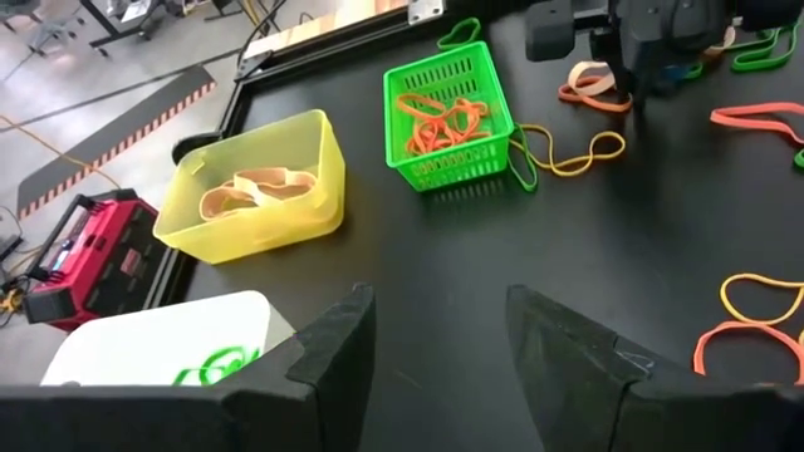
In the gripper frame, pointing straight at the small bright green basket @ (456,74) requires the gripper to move up.
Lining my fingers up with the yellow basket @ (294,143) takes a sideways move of 135 mm to the left.
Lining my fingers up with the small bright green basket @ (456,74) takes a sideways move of 45 mm to the right.
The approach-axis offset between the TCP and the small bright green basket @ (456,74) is 387 mm.
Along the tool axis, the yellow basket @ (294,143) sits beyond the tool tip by 360 mm.
